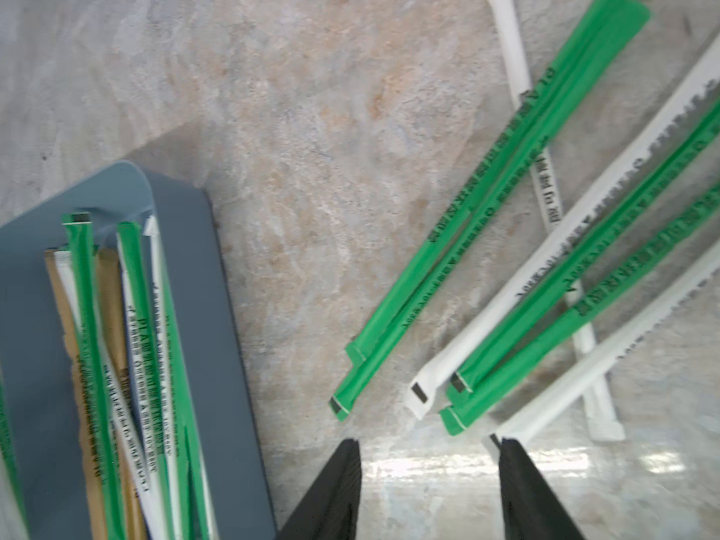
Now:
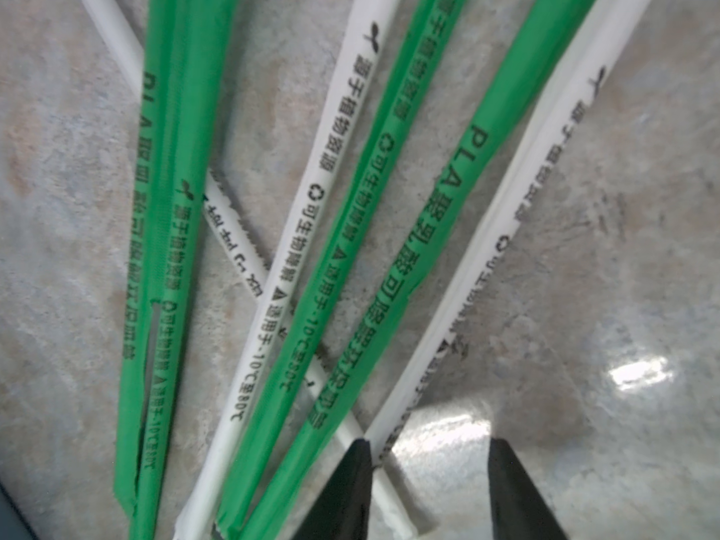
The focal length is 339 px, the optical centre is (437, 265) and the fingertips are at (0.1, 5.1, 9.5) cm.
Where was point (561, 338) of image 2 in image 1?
out of view
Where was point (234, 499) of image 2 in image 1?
[485, 357]
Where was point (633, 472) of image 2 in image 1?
out of view
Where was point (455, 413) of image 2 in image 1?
[672, 337]
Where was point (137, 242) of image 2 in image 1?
[486, 165]
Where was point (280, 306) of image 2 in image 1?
[583, 228]
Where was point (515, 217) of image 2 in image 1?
out of view
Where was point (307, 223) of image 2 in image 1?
[624, 180]
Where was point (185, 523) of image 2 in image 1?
[437, 367]
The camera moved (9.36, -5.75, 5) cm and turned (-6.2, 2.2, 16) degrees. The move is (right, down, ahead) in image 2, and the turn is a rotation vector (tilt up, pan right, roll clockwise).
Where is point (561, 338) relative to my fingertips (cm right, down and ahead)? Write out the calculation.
Same point in image 1: out of view, so can't triangulate
Estimated depth ≈ 9.1 cm
Right of the camera ≈ 3.3 cm
Down from the camera ≈ 1.8 cm
From the fingertips = (right, down, depth) - fingertips = (3.3, 1.8, 9.1) - (0.1, 5.1, 9.5) = (3.2, -3.3, -0.4) cm
Is that point where the fingertips would close? no
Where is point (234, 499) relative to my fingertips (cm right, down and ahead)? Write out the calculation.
Same point in image 1: (485, 357)
Lens distortion: small
With the camera's turn undone = (485, 357) rotated by (6.2, -2.2, -16) degrees = (489, 304)
Disparity in x = 489 - 234 = 255 px
Pixels from centre = 489 - 437 = 52 px
Depth = (focal length · move right - pixels from centre · move ahead) / disparity = (339 · 9.36 - 52 · 5) / 255 = (3173.04 - 260) / 255 = 2913.04 / 255 = 11.4 cm
Right of the camera ≈ -6.8 cm
Down from the camera ≈ 7.4 cm
From the fingertips = (right, down, depth) - fingertips = (-6.8, 7.4, 11.4) - (0.1, 5.1, 9.5) = (-6.9, 2.3, 1.9) cm
Is that point where the fingertips would close? no
